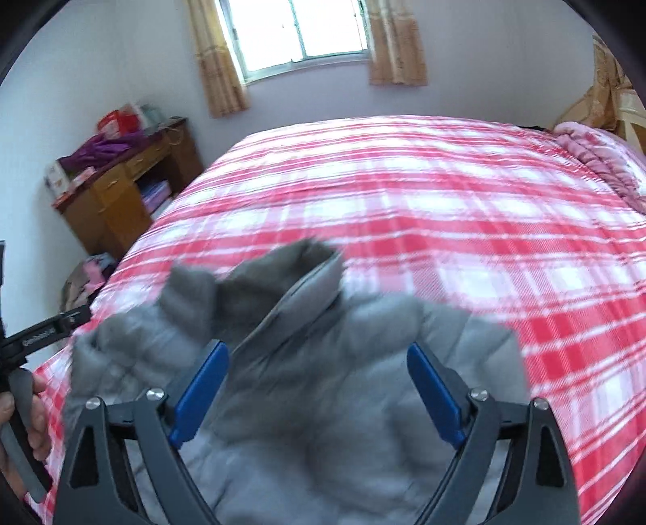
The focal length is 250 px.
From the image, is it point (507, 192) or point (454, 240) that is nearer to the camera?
point (454, 240)

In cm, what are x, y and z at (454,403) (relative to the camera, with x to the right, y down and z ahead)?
(4.7, 4.4, 6.7)

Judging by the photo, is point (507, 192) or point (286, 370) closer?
point (286, 370)

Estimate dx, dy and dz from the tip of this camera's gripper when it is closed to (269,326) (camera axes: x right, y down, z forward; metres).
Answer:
(-0.037, 0.002, 0.055)

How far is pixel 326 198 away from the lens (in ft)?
1.360

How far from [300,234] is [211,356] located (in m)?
0.275

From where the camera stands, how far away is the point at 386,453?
0.418 ft

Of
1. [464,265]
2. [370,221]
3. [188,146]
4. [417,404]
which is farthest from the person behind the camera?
[188,146]

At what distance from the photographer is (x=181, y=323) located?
23.5 centimetres

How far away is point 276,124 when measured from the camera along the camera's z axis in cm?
166.7

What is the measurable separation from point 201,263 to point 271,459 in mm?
297

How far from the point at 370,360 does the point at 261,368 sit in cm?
9.0

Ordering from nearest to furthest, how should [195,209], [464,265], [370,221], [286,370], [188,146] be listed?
[286,370] → [464,265] → [370,221] → [195,209] → [188,146]

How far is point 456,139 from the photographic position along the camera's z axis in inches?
22.98

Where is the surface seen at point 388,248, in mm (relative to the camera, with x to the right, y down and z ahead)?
(90, -33, 300)

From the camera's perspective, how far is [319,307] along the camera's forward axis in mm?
203

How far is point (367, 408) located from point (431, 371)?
0.089 m

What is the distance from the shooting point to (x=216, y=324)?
0.768ft

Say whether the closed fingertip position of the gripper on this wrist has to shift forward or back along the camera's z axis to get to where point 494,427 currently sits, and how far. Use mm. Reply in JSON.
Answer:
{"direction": "back", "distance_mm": 79}

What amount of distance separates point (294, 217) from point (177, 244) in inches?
9.04

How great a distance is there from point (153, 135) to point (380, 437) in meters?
2.030

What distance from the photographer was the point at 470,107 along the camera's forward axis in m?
1.270

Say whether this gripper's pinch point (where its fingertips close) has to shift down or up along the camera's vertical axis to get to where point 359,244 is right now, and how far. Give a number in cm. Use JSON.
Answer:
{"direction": "up", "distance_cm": 7.7}

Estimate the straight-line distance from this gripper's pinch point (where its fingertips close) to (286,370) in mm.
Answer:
78

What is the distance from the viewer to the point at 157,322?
238mm

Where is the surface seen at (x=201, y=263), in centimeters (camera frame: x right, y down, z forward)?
(-17.7, -1.8, 35.2)
